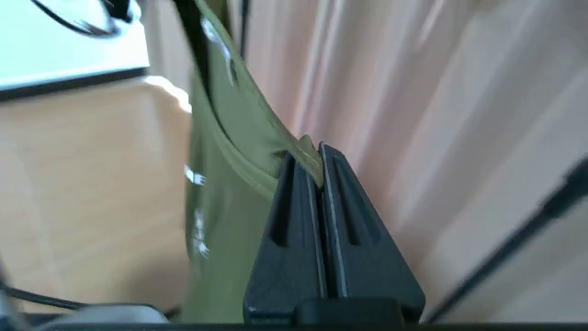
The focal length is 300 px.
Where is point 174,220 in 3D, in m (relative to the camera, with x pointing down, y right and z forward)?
(0.193, -0.427, 1.083)

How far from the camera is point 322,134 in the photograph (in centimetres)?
85.2

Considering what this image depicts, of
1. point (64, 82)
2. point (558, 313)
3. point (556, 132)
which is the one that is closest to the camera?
point (556, 132)

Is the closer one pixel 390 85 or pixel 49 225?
pixel 390 85

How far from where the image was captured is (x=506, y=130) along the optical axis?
54.8 cm

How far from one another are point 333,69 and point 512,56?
35.4 cm

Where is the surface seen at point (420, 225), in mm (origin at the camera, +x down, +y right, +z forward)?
(156, 340, 791)

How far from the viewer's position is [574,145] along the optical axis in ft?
1.601

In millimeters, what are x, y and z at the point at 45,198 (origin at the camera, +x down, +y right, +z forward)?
(115, -915, 1098)

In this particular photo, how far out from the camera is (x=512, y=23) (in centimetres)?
47.8

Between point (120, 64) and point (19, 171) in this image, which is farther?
point (120, 64)

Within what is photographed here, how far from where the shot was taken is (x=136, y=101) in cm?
157.1

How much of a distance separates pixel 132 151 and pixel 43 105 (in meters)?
0.621

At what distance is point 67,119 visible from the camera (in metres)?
1.426

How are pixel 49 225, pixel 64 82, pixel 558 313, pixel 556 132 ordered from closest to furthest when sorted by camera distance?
pixel 556 132 < pixel 558 313 < pixel 49 225 < pixel 64 82

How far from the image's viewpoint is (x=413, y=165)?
0.729 m

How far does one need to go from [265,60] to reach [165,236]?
0.679 meters

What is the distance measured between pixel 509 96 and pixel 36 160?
160.9 cm

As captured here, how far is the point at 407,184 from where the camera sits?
0.769 m

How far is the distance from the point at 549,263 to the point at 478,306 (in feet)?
0.804

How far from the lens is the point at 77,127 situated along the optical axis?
4.582 feet

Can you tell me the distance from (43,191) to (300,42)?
110.2 centimetres
